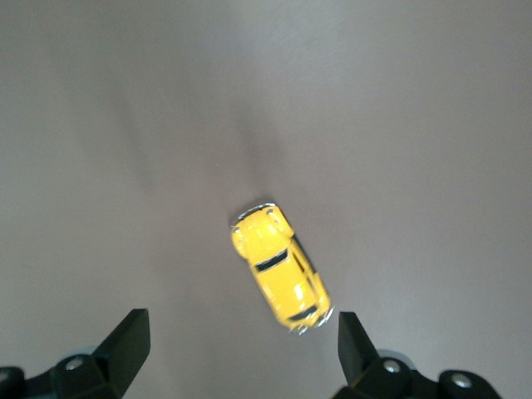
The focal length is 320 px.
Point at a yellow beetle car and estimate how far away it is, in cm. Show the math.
Location: (264, 240)
Edge pixels: (247, 211), (316, 326)
Apparent size = √((316 − 247)² + (326 − 211)²) = 134 px
True size ≈ 11.1 cm
Depth = focal length × true size / apparent size = 320 × 11.1 / 134 = 26.5 cm
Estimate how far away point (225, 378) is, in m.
0.295
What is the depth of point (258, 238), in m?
0.252
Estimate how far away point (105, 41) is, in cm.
26.4
